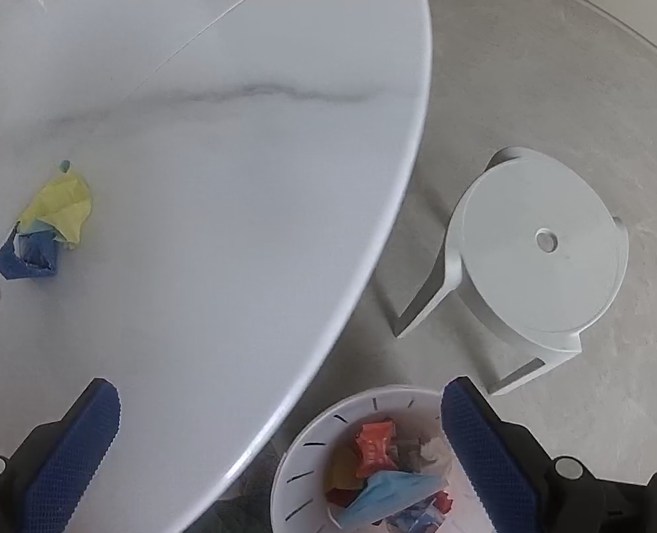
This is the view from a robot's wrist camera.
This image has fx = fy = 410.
closer to camera: point column 317, row 255 or point column 313, row 44?
Point column 317, row 255 is nearer the lens.
Give me the range from the camera to point column 606, row 170. Report lengths in cm. Round it.
Depth: 99 cm.
what is distance of point column 149, row 185 to the camera
Report lengths in cm. Round it.
Its depth is about 23 cm.
Checking: how far is point column 31, row 70 from my camera right now in cm? Round it.
31 cm.
depth from camera for point column 269, row 76
Report lengths in cm. Round it.
That's 25 cm.
Please report the distance between the lens and point column 13, row 271. Report lengths in cm. Round it.
I'd say 19 cm.
